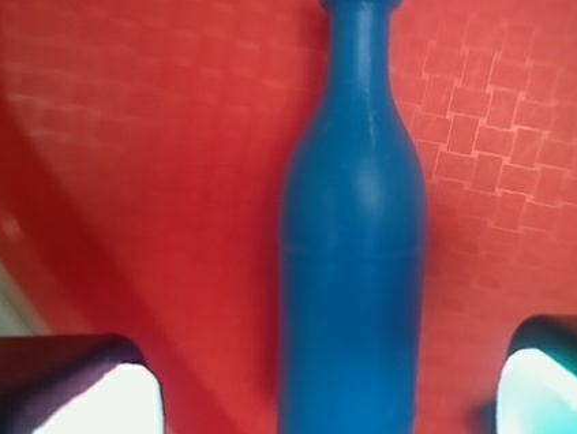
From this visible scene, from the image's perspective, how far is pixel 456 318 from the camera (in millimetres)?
143

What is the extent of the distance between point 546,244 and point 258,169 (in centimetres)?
9.3

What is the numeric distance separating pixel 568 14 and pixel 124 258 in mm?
155

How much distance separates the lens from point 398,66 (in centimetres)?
13.0

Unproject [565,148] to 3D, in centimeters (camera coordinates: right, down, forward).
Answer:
(8.5, -2.1, 13.2)

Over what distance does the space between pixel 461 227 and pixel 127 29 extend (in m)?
0.118

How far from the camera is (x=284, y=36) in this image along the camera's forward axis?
131 mm

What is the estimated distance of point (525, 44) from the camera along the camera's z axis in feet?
0.418

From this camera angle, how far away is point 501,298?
141mm

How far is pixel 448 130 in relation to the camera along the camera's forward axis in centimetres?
13.3

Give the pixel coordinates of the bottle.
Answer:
[351, 264]

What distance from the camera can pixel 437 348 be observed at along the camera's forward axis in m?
0.145

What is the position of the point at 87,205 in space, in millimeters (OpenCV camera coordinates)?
(-63, -4, 141)

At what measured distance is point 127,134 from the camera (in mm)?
138

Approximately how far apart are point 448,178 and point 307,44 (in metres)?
0.058
